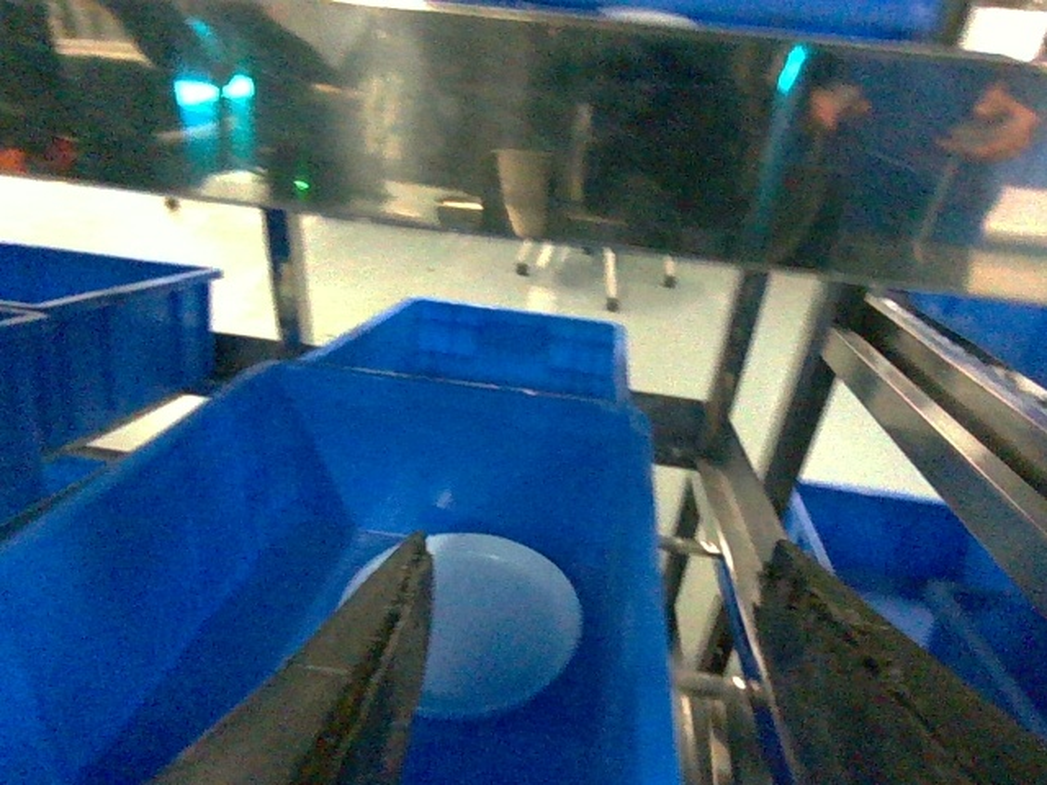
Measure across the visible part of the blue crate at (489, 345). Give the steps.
Physical span ≈ 32.6 cm
Edge pixels: (355, 329), (626, 363)
Span in pixels = √((626 − 355)² + (363 − 329)²) = 273 px
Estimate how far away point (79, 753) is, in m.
0.378
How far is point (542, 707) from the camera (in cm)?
45.7
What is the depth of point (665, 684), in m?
0.282
